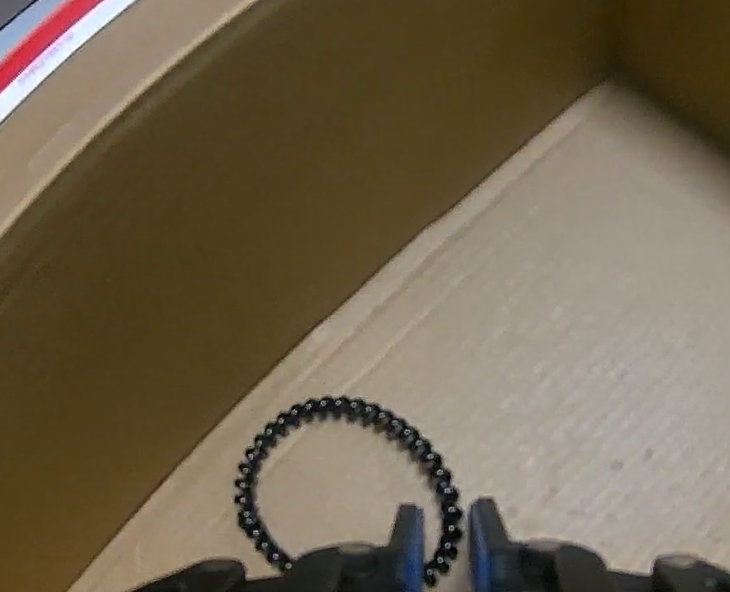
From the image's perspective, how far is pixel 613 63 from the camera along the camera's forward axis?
0.692 ft

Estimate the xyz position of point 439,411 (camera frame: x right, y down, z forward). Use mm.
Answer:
(22, 34, 180)

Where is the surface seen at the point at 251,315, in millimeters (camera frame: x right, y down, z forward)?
(-32, 5, 172)

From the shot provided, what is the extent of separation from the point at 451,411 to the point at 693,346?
77mm

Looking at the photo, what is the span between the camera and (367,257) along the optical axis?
7.60 inches

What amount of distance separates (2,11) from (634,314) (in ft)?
1.548

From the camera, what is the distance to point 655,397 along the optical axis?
0.544 feet

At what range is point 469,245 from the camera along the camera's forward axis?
0.199 m

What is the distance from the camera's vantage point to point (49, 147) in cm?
28.2

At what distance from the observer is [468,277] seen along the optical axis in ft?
0.640

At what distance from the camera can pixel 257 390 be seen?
0.196m

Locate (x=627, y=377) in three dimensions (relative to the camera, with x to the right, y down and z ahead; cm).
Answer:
(7.7, 2.3, 17.0)

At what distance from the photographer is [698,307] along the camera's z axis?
17.3 cm

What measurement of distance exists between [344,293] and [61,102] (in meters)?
0.196

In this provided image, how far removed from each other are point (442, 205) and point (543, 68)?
56 millimetres

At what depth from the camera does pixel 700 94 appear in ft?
0.614

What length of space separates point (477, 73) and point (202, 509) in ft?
0.510
